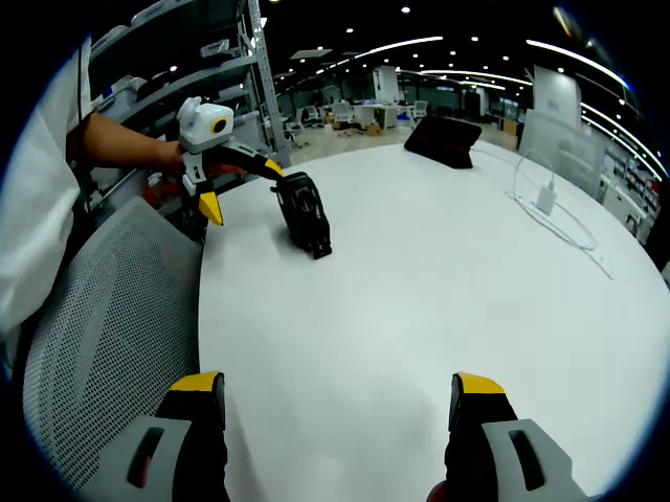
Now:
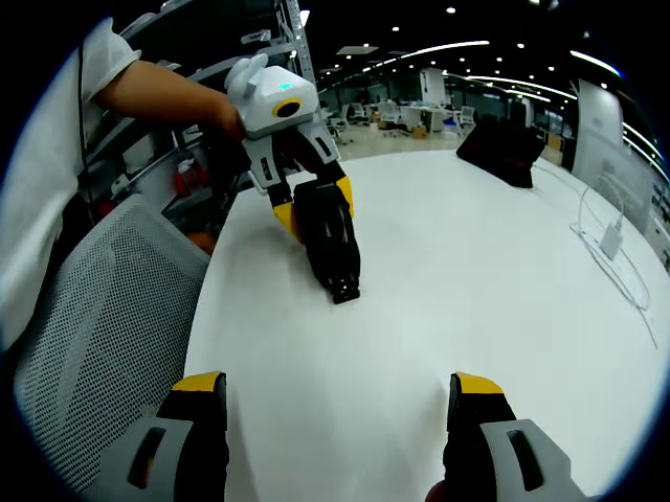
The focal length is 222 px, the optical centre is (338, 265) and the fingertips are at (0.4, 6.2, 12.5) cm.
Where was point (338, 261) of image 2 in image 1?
[315, 231]
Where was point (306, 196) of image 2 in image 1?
[285, 185]
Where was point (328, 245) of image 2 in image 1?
[307, 219]
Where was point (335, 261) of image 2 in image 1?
[313, 231]
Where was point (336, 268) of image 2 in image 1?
[314, 235]
